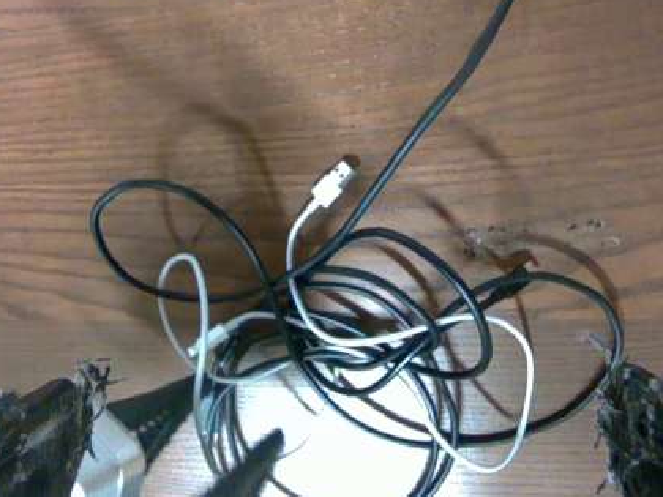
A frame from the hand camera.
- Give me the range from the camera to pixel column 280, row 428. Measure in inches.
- 12.7 inches.
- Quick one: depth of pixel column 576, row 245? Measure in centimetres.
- 27.2 centimetres.
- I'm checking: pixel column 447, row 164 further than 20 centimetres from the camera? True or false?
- True.
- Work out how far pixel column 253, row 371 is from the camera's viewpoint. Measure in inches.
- 12.5 inches.
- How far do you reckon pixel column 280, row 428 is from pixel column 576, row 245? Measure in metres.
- 0.205 metres.
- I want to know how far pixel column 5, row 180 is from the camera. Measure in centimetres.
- 33.1 centimetres.
